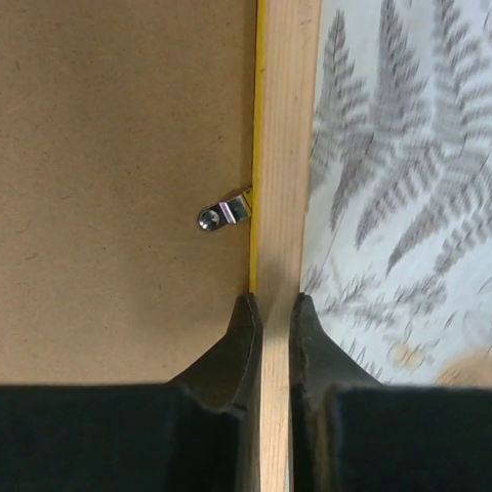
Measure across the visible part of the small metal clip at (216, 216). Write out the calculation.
Real size ≈ 1.7 cm
Opposite edges: (199, 224), (248, 204)
Size in the image = √((248 − 199)² + (224 − 204)²) = 53 px
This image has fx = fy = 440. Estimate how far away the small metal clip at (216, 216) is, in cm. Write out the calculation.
Distance from the camera = focal length × real size / size in the image = 440 × 1.7 / 53 = 14.1 cm
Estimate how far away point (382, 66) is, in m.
0.14
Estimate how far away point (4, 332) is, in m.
0.14
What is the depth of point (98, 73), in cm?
11.8
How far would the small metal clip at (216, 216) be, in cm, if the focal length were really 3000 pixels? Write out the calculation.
Distance from the camera = focal length × real size / size in the image = 3000 × 1.7 / 53 = 96.2 cm
